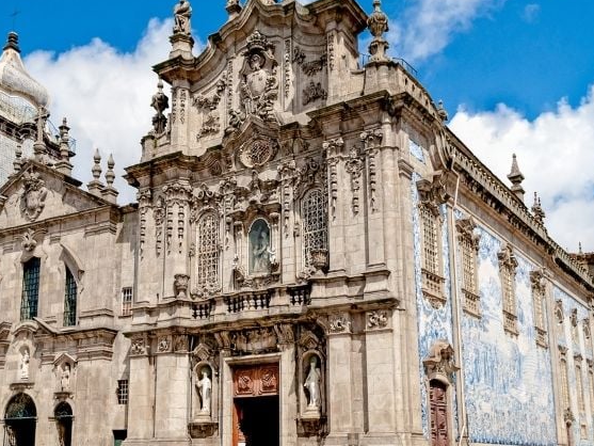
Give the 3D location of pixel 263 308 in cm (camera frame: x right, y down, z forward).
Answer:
(-102, 265, 2595)

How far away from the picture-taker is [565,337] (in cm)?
4023

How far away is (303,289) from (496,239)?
10672 mm

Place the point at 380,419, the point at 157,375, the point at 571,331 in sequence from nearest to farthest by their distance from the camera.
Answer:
1. the point at 380,419
2. the point at 157,375
3. the point at 571,331

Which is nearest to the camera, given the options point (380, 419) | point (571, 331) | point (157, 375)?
point (380, 419)

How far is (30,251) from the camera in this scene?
109 feet

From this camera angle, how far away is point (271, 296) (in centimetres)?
2583

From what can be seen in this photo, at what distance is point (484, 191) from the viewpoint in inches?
1249

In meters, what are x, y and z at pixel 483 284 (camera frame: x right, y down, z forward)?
(6.69, 2.20, 30.38)

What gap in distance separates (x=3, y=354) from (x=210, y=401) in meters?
10.2

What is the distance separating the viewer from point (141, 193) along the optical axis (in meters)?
29.6

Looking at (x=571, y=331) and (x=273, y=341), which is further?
(x=571, y=331)

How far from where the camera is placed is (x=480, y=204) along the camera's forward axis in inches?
1246

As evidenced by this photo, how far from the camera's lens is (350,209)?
24909mm

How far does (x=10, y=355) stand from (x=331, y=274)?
14551 mm

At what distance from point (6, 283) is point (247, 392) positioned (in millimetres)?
12857

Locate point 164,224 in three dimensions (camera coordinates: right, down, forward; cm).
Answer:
(-456, 5, 2882)

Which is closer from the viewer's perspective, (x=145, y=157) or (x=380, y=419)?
(x=380, y=419)

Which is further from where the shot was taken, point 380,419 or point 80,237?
point 80,237

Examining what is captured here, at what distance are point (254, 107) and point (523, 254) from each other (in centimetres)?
1454

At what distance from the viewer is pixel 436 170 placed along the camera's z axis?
27426 mm

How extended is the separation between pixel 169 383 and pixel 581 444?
21.4 metres

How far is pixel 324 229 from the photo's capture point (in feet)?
84.6
